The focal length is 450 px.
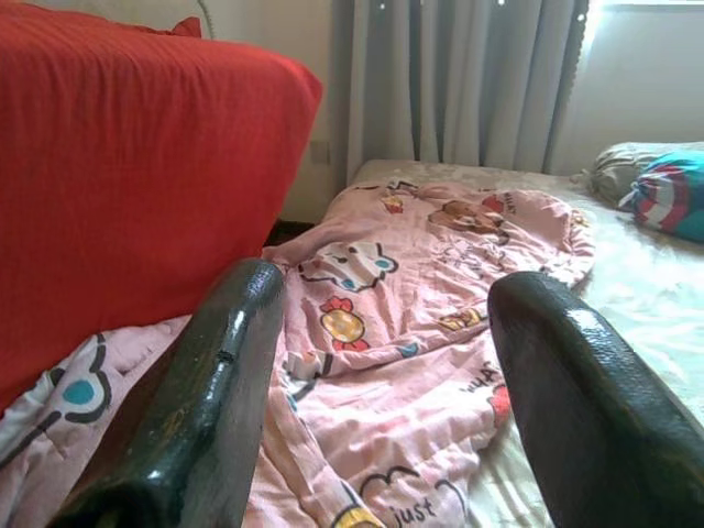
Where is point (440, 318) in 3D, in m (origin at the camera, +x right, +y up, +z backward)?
(0.139, -0.086, -0.701)

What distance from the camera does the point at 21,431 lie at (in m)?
0.41

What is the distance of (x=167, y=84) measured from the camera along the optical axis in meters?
0.40

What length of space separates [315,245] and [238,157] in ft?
1.29

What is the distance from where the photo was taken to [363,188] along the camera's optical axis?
1.26 metres

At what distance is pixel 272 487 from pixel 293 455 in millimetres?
33

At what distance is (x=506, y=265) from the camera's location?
0.91 meters

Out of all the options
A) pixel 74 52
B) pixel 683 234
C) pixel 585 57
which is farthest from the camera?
pixel 585 57

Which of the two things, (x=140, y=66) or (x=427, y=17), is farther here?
(x=427, y=17)

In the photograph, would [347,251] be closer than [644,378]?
No

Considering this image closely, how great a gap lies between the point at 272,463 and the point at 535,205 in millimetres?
923

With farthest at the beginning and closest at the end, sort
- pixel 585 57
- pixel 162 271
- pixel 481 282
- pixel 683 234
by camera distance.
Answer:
pixel 585 57
pixel 683 234
pixel 481 282
pixel 162 271

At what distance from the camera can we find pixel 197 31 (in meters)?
0.74

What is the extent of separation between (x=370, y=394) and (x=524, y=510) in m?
0.21

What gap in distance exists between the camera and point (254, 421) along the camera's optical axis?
0.256ft

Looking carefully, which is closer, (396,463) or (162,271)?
(396,463)

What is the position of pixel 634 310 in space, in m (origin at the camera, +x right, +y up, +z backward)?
(0.530, -0.088, -0.827)

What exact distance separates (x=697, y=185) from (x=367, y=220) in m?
0.78

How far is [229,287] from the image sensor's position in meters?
0.09

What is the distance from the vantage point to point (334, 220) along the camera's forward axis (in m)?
1.05

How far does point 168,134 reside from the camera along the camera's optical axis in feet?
1.41

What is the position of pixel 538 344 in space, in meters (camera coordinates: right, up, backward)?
(0.033, -0.014, -0.078)

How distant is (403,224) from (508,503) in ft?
2.23
